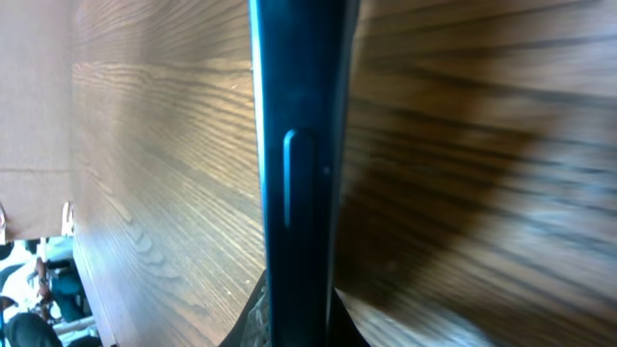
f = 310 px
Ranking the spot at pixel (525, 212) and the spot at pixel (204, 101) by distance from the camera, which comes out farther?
The spot at pixel (204, 101)
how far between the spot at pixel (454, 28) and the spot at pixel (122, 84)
36.9 cm
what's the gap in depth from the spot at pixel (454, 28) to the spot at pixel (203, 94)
11.6 cm
